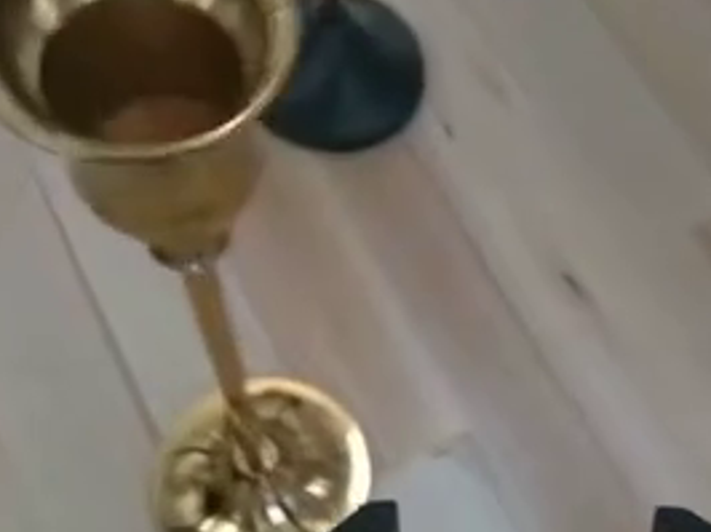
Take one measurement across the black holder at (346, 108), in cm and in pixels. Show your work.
Real span ≈ 4.3 cm
Edges: (304, 22), (420, 55)
Span in the image = sqrt((420 - 304)^2 + (55 - 22)^2) = 121 px
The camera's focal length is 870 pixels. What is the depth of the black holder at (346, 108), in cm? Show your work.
Depth = focal length * real span / span in the image = 870 * 4.3 / 121 = 30.9 cm
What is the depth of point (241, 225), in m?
0.299
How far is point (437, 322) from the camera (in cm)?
29.5
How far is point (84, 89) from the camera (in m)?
0.096
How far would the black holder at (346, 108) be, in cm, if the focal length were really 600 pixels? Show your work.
Depth = focal length * real span / span in the image = 600 * 4.3 / 121 = 21.3 cm
